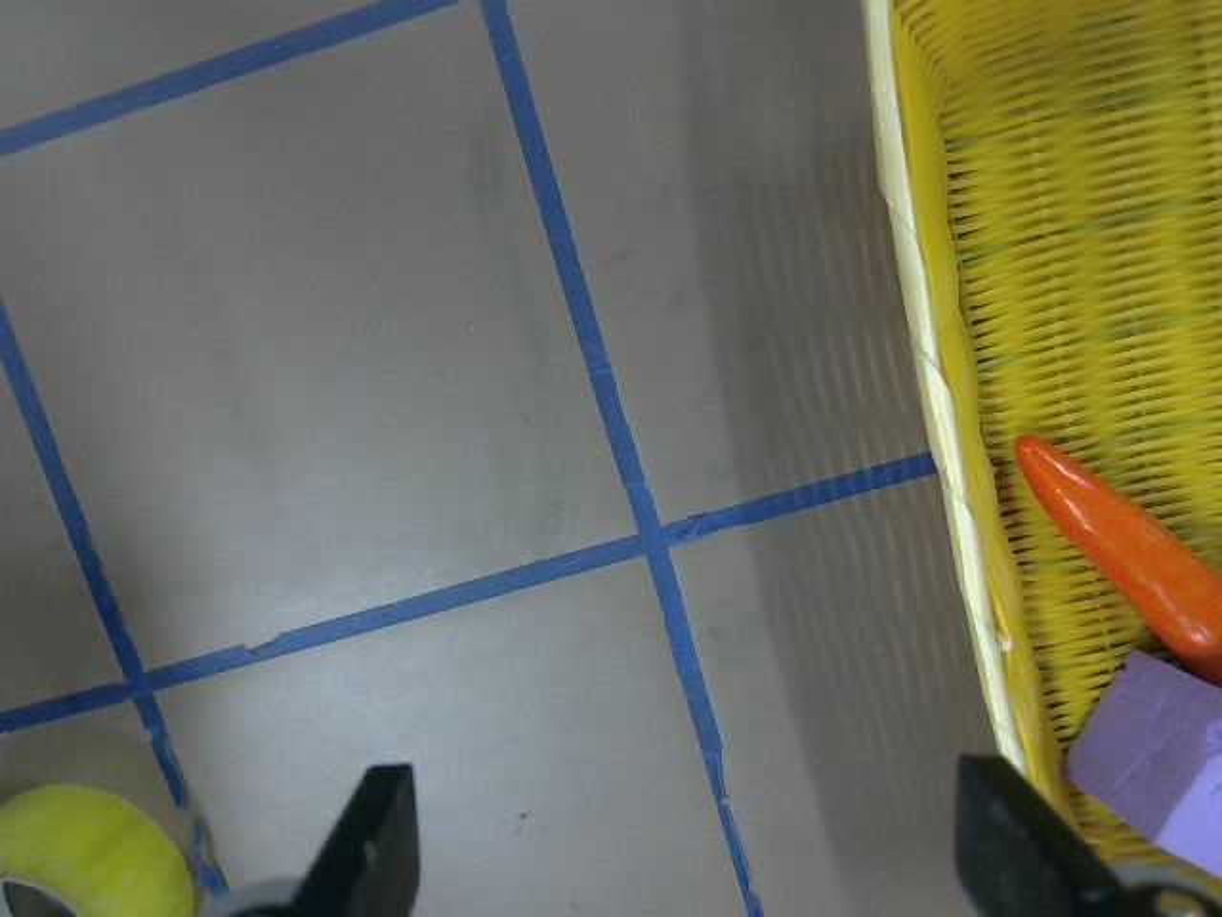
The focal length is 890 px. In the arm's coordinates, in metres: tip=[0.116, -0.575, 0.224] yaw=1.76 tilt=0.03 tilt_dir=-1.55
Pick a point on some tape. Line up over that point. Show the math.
Tape: pixel (84, 851)
Spot straight below the gripper: (662, 544)
Gap right in the picture ≈ -0.250 m
Gap up in the picture ≈ -0.123 m
Picture right, in the arm's axes = (cos(yaw), sin(yaw)) = (cos(1.76), sin(1.76)) = (-0.188, 0.982)
Picture up, in the arm's axes = (-sin(yaw), cos(yaw)) = (-0.982, -0.188)
Move = gap right × picture right + gap up × picture up = -0.250 × (-0.188, 0.982) + (-0.123) × (-0.982, -0.188) = (0.168, -0.222) m
Target = tip + move = (0.116, -0.575) + (0.168, -0.222) = (0.284, -0.797) m
Distance to move = √(0.168² + (-0.222)²) = 0.278 m
Lined up before the move (within 0.02 m)? 0.278 ≥ 0.02, so no
